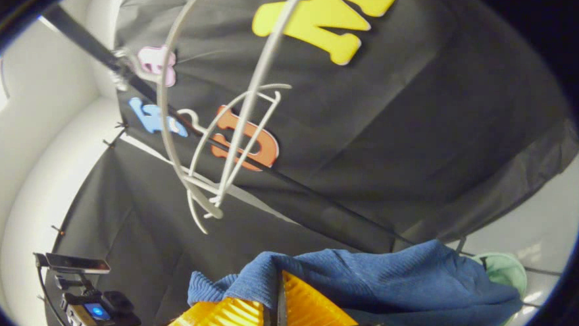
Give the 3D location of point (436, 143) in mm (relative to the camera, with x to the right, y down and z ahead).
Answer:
(502, -93, 594)

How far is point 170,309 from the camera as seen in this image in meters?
0.810

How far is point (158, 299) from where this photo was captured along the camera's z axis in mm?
839

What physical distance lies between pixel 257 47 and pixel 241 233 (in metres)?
0.821

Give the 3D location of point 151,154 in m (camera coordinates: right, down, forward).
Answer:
(-0.706, -0.073, 0.925)

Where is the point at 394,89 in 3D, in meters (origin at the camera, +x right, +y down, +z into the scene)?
(0.296, -0.243, 0.513)

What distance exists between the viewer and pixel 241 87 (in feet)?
2.080

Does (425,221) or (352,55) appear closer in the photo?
(352,55)

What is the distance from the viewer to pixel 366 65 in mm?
490

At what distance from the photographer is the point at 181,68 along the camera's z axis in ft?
2.000

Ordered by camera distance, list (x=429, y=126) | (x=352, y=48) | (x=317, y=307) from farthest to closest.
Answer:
(x=429, y=126) > (x=352, y=48) > (x=317, y=307)

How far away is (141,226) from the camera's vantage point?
889mm

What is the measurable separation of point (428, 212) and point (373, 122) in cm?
58.1

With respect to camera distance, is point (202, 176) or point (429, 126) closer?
point (429, 126)

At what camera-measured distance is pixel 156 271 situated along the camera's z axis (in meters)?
0.958

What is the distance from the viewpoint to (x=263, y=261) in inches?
5.29

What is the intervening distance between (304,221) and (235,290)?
1.019 metres

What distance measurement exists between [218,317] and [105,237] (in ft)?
4.271

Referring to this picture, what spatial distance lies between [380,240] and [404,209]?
0.331 m

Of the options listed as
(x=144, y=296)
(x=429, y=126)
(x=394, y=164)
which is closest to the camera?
(x=429, y=126)

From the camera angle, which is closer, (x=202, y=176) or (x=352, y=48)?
(x=352, y=48)

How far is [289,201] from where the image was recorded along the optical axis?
3.265 feet

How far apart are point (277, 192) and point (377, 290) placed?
0.848 m
